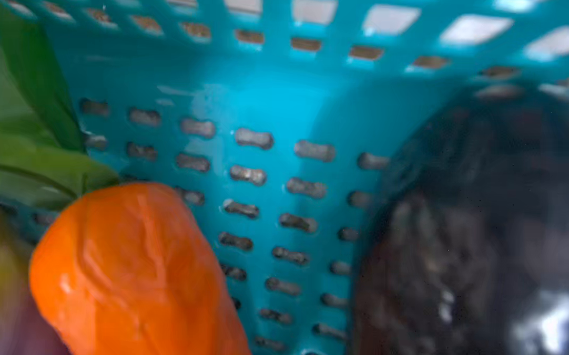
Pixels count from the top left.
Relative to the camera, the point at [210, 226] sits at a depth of 9.6 cm.
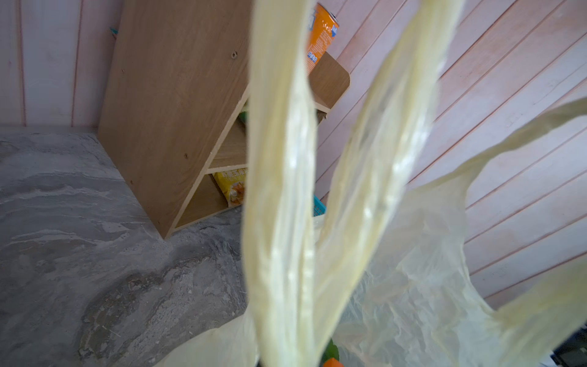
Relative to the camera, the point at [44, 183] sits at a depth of 32.5 cm.
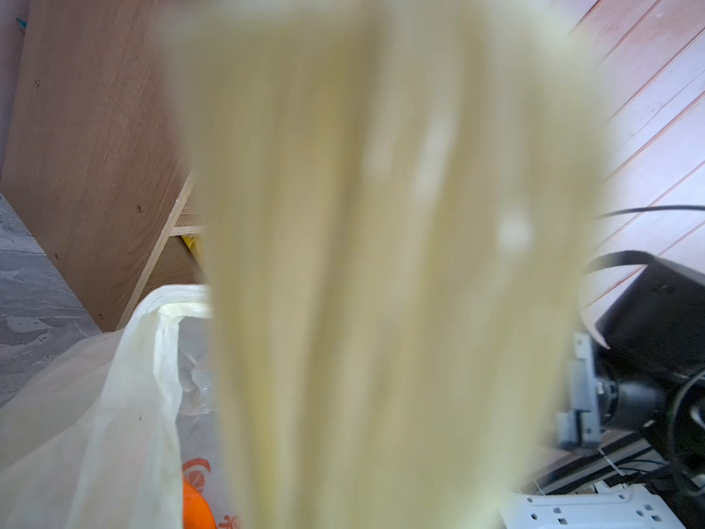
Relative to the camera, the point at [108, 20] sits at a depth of 25.4 cm.
